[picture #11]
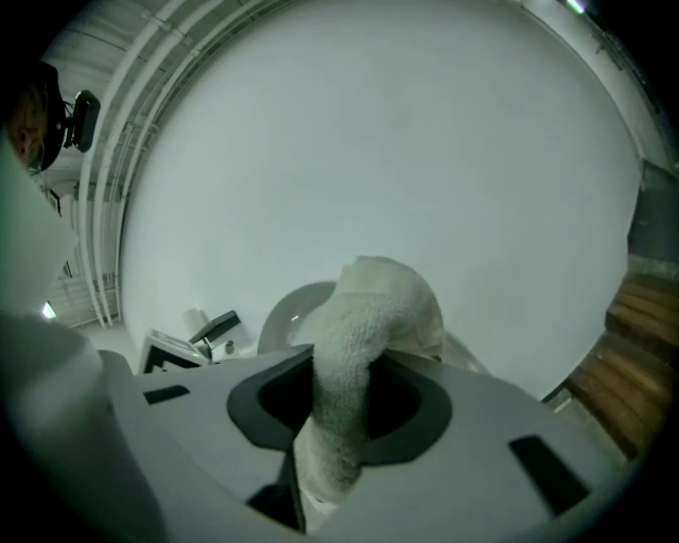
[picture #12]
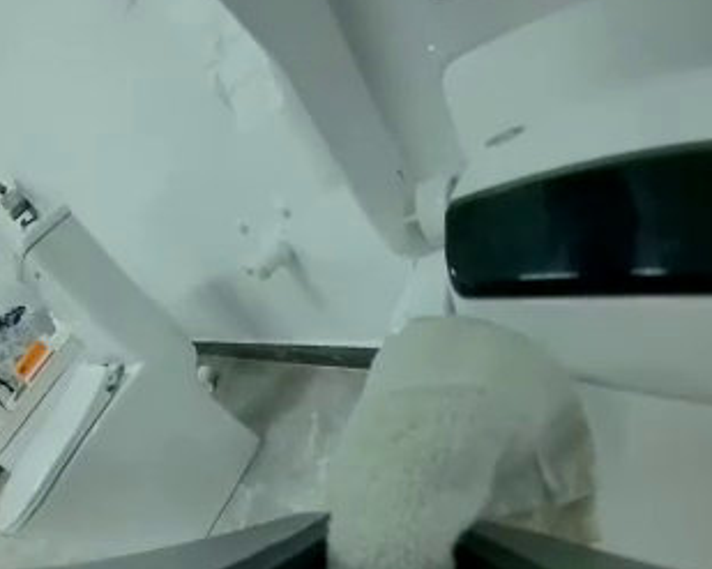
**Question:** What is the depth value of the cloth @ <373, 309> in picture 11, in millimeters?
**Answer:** 79

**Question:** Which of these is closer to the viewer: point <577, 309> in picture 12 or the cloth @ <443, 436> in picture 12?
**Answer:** cloth @ <443, 436> in picture 12

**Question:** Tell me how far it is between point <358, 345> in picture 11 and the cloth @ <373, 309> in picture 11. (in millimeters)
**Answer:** 20

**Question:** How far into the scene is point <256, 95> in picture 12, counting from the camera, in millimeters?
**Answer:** 441

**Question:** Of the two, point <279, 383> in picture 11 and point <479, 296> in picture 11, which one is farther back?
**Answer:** point <479, 296> in picture 11

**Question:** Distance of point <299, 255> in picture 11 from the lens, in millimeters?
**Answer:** 394

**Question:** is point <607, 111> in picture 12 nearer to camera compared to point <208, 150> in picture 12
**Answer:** yes

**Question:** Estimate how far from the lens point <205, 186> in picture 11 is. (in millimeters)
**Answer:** 450

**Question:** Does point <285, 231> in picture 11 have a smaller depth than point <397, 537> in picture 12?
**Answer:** no

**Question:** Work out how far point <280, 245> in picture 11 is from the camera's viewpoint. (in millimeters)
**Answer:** 402

